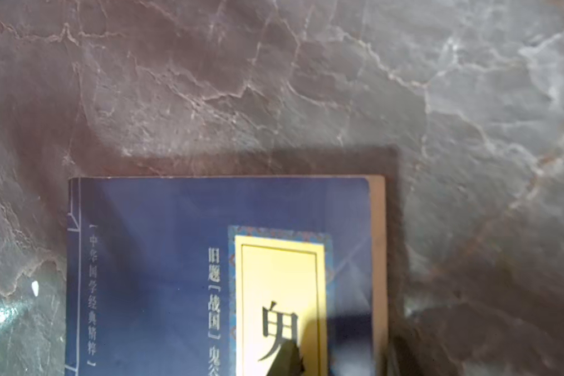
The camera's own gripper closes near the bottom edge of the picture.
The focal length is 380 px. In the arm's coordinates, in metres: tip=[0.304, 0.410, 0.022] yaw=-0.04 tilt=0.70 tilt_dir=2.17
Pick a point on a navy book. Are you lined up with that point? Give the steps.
Navy book: at (219, 268)
Spot straight below the gripper: (339, 367)
Offset right in the picture ≈ -0.038 m
Offset up in the picture ≈ 0.021 m
Picture right, in the arm's axes = (cos(yaw), sin(yaw)) = (cos(-0.04), sin(-0.04)) = (0.999, -0.040)
Picture up, in the arm's axes = (-sin(yaw), cos(yaw)) = (0.040, 0.999)
Move = offset right × picture right + offset up × picture up = -0.038 × (0.999, -0.040) + 0.021 × (0.040, 0.999) = (-0.037, 0.022) m
Goal = tip + move = (0.304, 0.410) + (-0.037, 0.022) = (0.267, 0.432) m
Length of the move = √((-0.037)² + 0.022²) = 0.043 m
Lined up (within 0.02 m)? 0.043 ≥ 0.02, so no
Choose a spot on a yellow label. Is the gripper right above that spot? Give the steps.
Yellow label: at (278, 265)
Spot straight below the gripper: (339, 367)
Offset right in the picture ≈ -0.017 m
Offset up in the picture ≈ 0.023 m
Picture right, in the arm's axes = (cos(yaw), sin(yaw)) = (cos(-0.04), sin(-0.04)) = (0.999, -0.040)
Picture up, in the arm's axes = (-sin(yaw), cos(yaw)) = (0.040, 0.999)
Move = offset right × picture right + offset up × picture up = -0.017 × (0.999, -0.040) + 0.023 × (0.040, 0.999) = (-0.016, 0.024) m
Goal = tip + move = (0.304, 0.410) + (-0.016, 0.024) = (0.288, 0.434) m
Length of the move = √((-0.016)² + 0.024²) = 0.029 m
Lined up (within 0.02 m)? 0.029 ≥ 0.02, so no
